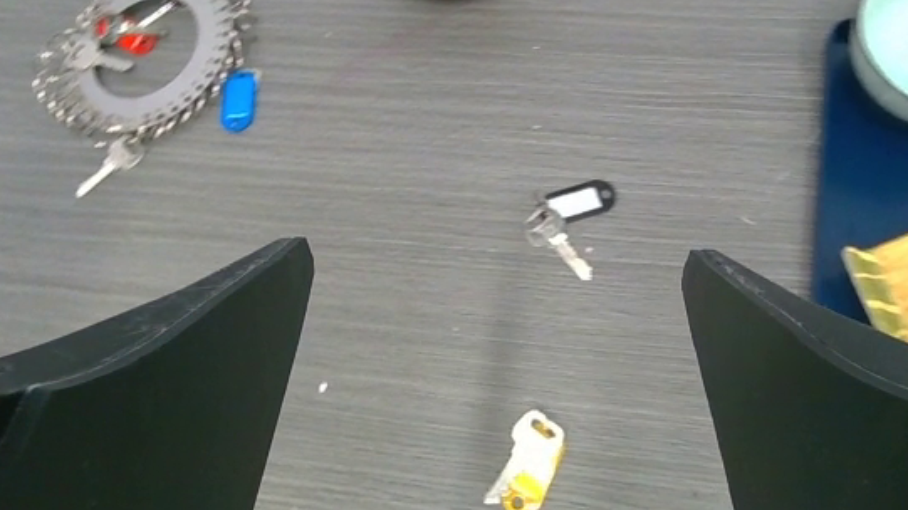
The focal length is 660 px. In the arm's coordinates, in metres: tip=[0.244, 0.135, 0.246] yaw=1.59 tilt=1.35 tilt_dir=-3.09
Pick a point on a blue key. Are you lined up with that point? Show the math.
Blue key: pixel (242, 86)
Going straight down, the gripper lands at: (556, 416)
Gap right in the picture ≈ -0.214 m
Gap up in the picture ≈ 0.223 m
Picture right, in the arm's axes = (cos(yaw), sin(yaw)) = (cos(1.59), sin(1.59)) = (-0.019, 1.000)
Picture up, in the arm's axes = (-sin(yaw), cos(yaw)) = (-1.000, -0.019)
Move = gap right · picture right + gap up · picture up = -0.214 · (-0.019, 1.000) + 0.223 · (-1.000, -0.019) = (-0.219, -0.218) m
Goal = tip + move = (0.244, 0.135) + (-0.219, -0.218) = (0.025, -0.083) m
Length of the move = √((-0.219)² + (-0.218)²) = 0.309 m
Lined up (within 0.02 m)? 0.309 ≥ 0.02, so no
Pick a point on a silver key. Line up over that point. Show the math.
Silver key: pixel (123, 155)
Going straight down, the gripper lands at: (556, 416)
Gap right in the picture ≈ -0.294 m
Gap up in the picture ≈ 0.175 m
Picture right, in the arm's axes = (cos(yaw), sin(yaw)) = (cos(1.59), sin(1.59)) = (-0.019, 1.000)
Picture up, in the arm's axes = (-sin(yaw), cos(yaw)) = (-1.000, -0.019)
Move = gap right · picture right + gap up · picture up = -0.294 · (-0.019, 1.000) + 0.175 · (-1.000, -0.019) = (-0.169, -0.297) m
Goal = tip + move = (0.244, 0.135) + (-0.169, -0.297) = (0.075, -0.162) m
Length of the move = √((-0.169)² + (-0.297)²) = 0.342 m
Already lined up (within 0.02 m)? 0.342 ≥ 0.02, so no
